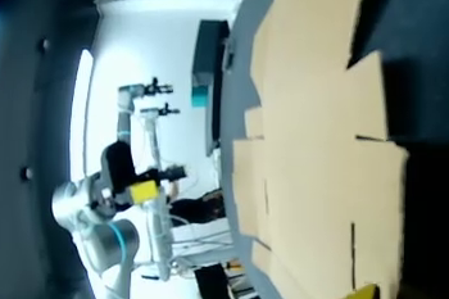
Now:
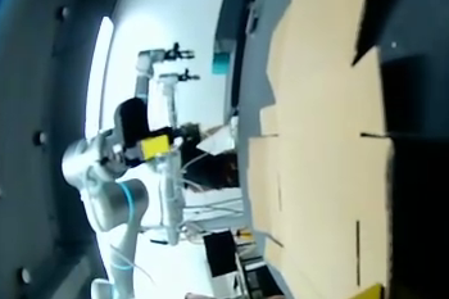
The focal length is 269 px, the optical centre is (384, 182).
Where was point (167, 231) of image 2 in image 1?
[158, 267]
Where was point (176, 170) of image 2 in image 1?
[162, 205]
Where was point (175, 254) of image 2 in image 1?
[167, 290]
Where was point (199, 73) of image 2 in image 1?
[179, 107]
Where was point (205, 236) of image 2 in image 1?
[196, 271]
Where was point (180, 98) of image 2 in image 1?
[161, 133]
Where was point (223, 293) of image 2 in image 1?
out of view
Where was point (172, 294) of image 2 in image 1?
out of view
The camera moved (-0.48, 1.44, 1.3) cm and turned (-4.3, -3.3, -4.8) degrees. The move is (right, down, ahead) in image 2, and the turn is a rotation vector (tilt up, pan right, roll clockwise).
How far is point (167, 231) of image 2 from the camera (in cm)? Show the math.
In image 1: (158, 267)
Lens distortion: too large to triangulate
Estimated depth ~ 124.9 cm
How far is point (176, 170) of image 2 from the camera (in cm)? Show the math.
In image 1: (162, 205)
Lens distortion: too large to triangulate
Estimated depth ~ 132.9 cm
